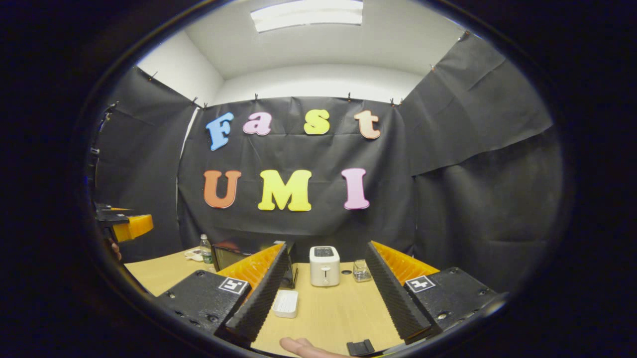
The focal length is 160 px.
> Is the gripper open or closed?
Open
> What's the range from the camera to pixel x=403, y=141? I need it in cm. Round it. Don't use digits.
One hundred eight centimetres.
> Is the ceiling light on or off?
On
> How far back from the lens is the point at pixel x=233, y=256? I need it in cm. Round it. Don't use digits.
Fifty centimetres.
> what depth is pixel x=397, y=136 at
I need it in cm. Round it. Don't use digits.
One hundred ten centimetres.
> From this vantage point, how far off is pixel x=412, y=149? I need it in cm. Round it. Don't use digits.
One hundred one centimetres.
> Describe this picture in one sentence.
A fisheye view past two gripper jaws shows a light wooden table with a white appliance and other small items, in front of black drapes bearing colourful letters.
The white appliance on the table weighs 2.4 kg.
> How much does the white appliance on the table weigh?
2.4 kg
